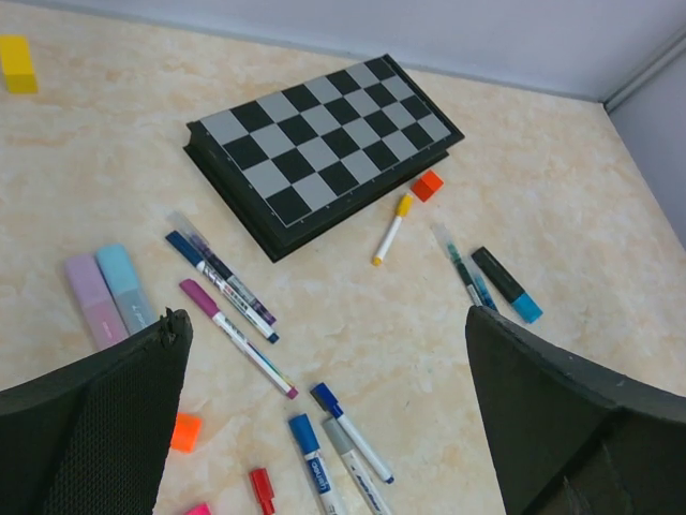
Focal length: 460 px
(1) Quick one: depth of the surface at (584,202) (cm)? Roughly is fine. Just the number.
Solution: 71
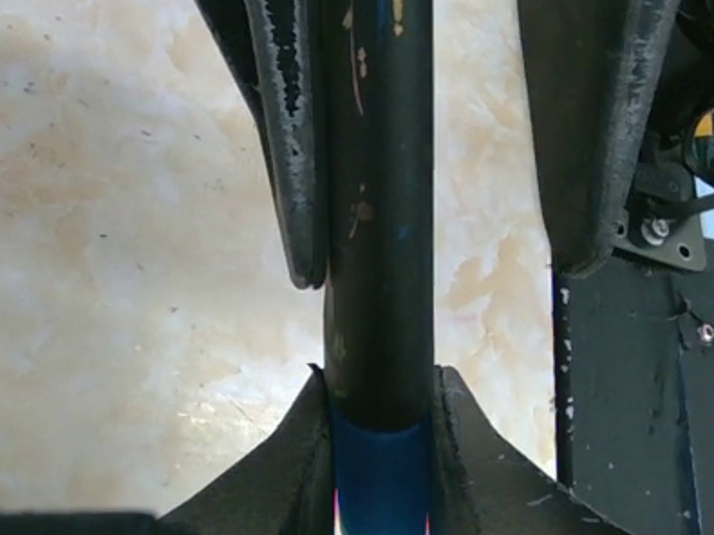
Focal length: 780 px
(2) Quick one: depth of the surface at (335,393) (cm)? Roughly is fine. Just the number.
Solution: 12
